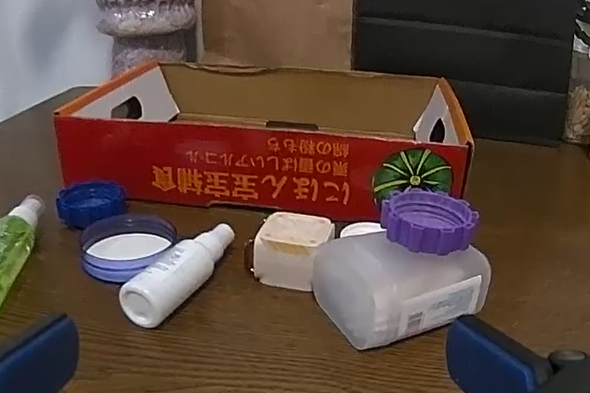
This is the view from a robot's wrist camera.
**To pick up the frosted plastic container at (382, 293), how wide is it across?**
0.058 m.

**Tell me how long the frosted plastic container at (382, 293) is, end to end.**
0.096 m.

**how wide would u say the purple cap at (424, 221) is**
0.051 m.

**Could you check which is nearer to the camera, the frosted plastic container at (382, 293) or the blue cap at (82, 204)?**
The frosted plastic container.

